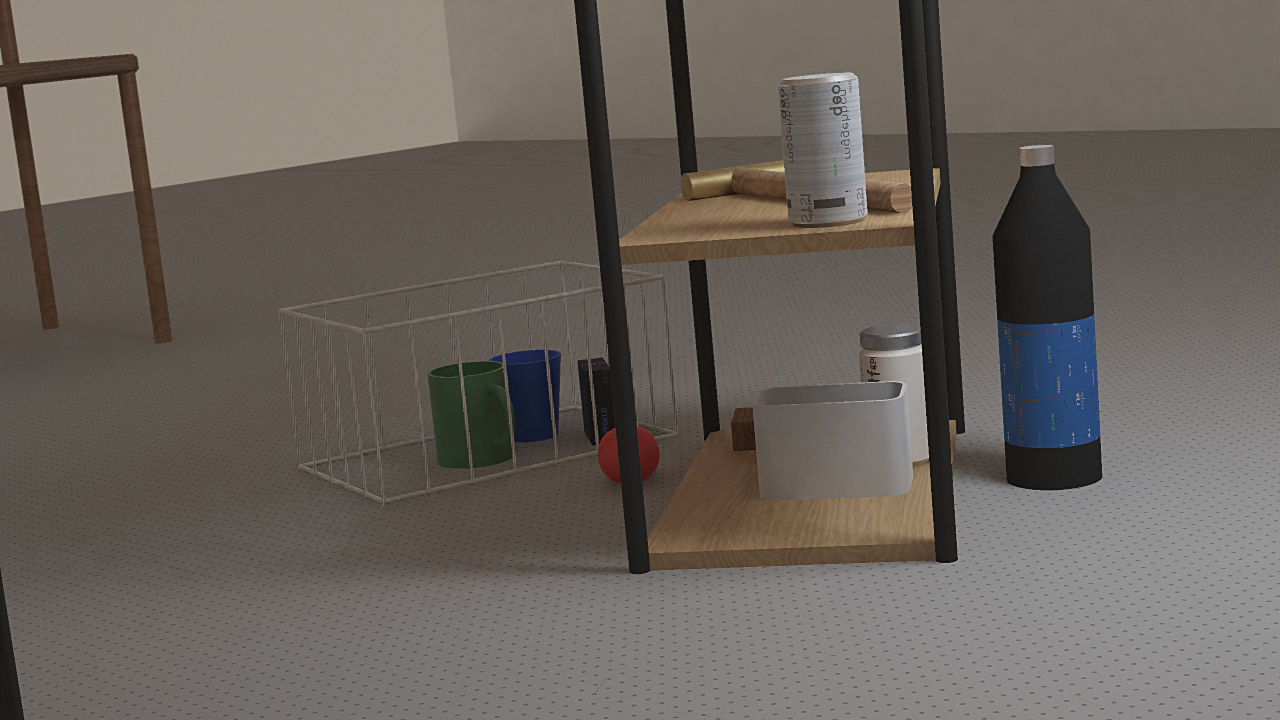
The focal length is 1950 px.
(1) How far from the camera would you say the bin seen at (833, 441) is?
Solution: 1.76 m
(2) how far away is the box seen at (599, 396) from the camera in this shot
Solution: 2.13 m
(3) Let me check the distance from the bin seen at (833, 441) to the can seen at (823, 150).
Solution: 0.30 m
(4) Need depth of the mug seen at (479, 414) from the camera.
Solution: 2.08 m
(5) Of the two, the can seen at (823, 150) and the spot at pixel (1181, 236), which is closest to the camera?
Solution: the can seen at (823, 150)
